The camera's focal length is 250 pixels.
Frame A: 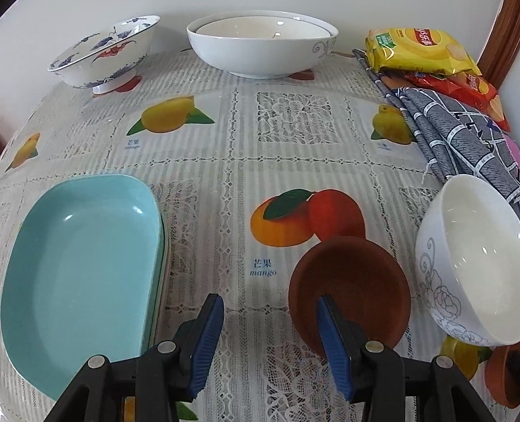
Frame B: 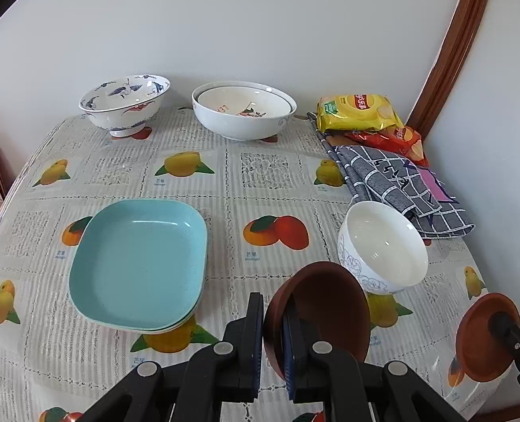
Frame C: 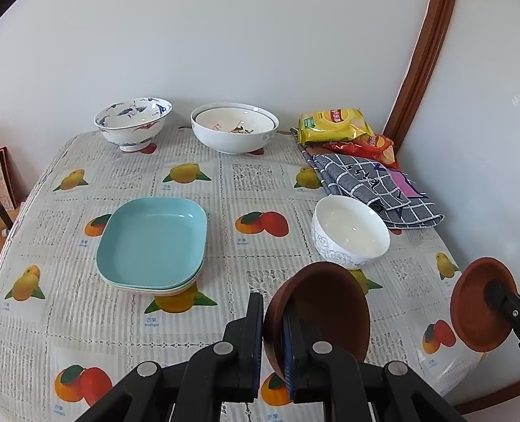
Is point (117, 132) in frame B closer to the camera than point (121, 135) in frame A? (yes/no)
No

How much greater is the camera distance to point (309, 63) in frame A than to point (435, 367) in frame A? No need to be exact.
Approximately 197 millimeters

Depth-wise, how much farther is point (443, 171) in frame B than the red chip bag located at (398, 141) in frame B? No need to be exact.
Approximately 88 millimeters

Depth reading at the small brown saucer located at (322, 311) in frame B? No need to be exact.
Approximately 126 millimeters

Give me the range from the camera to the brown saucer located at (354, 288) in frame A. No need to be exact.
Approximately 132 millimeters

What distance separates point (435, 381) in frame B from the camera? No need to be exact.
Approximately 194 millimeters

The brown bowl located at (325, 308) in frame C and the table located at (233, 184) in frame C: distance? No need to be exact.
Approximately 353 millimeters

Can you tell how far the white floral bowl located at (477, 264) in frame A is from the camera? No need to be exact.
Approximately 149 millimeters

